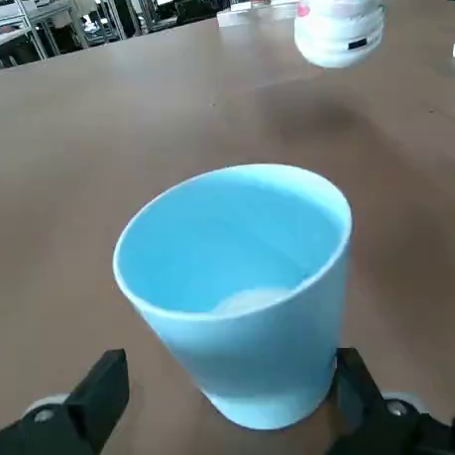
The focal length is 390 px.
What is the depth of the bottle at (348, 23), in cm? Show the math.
Physical size ≈ 6.0 cm
Edge pixels: (294, 23), (383, 23)
Size in the image = 383 - 294 = 89 px
Depth = focal length * physical size / size in the image = 390 * 6.0 / 89 = 26.3 cm
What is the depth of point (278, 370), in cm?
11.5
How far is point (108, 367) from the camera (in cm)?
12.4
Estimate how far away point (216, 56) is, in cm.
69.1
